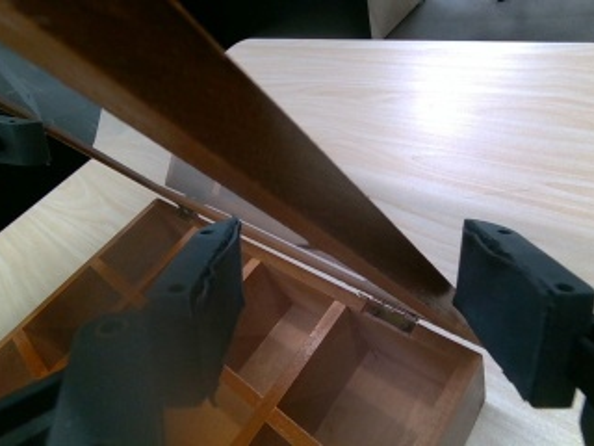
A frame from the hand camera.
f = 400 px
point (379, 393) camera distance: 0.21 meters
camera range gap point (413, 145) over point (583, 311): 0.27 meters
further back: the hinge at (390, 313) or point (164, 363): The hinge at (390, 313)
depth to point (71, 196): 0.49 meters
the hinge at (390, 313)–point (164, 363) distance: 0.13 meters
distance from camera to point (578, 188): 0.25 meters
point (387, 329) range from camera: 0.19 meters
